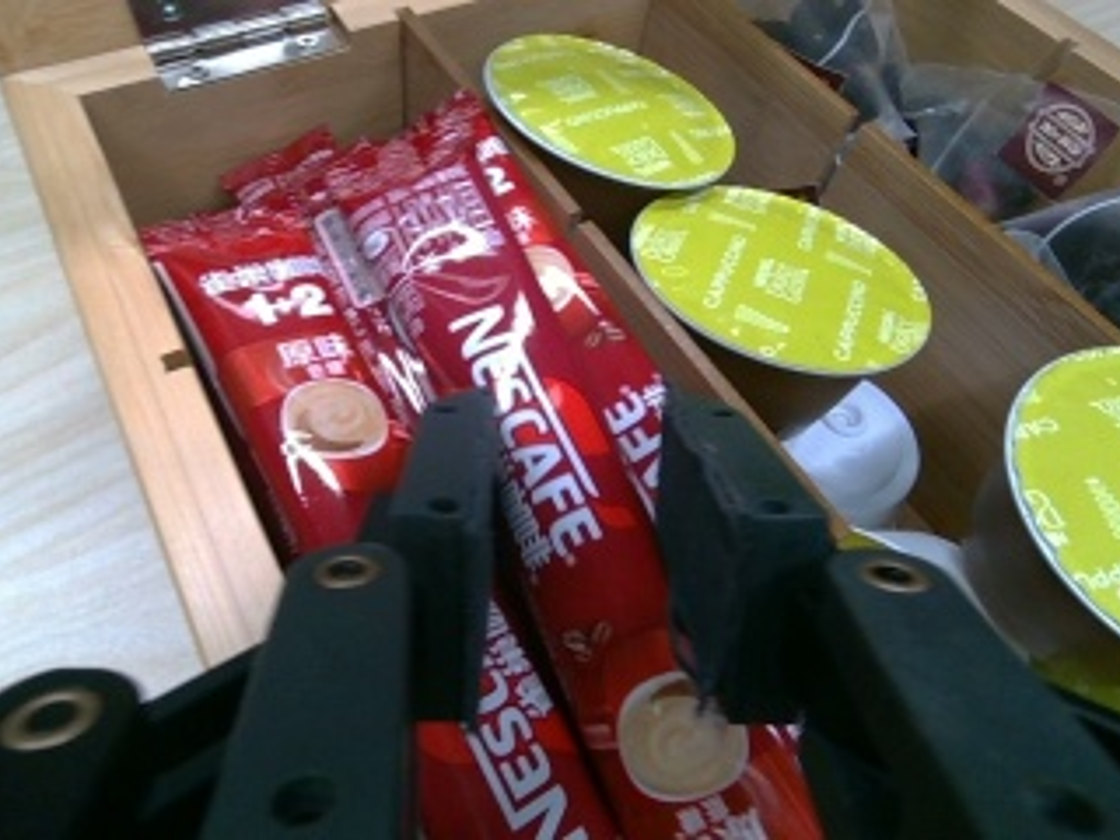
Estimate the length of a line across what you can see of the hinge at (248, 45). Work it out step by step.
Physical size ≈ 3.9 cm
Edge pixels: (145, 45), (341, 45)
Apparent size = 341 − 145 = 196 px
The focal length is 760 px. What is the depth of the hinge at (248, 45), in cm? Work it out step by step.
Distance from the camera = focal length × physical size ÷ apparent size = 760 × 3.9 ÷ 196 = 15.1 cm
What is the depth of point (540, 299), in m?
0.120
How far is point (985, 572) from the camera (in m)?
0.114
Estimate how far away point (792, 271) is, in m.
0.131
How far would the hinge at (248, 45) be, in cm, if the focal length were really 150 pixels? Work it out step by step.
Distance from the camera = focal length × physical size ÷ apparent size = 150 × 3.9 ÷ 196 = 3.0 cm
